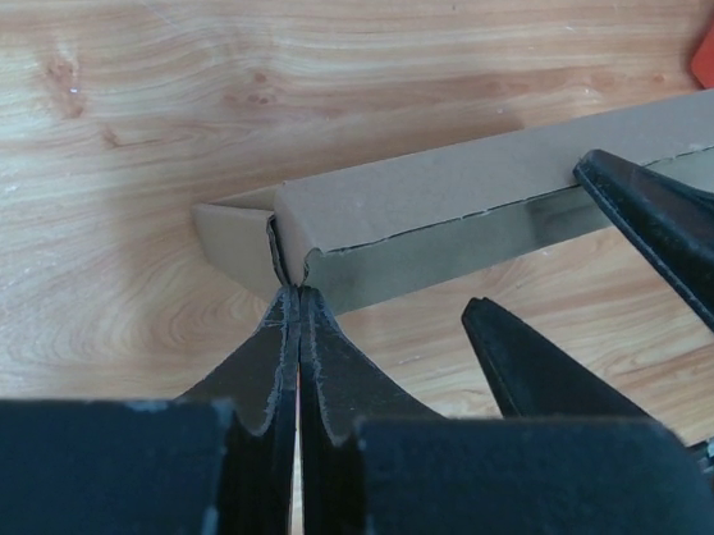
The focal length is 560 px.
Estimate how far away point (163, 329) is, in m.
0.266
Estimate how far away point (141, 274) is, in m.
0.261
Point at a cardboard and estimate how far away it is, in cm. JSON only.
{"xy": [367, 231], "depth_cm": 14.4}
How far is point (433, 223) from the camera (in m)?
0.148
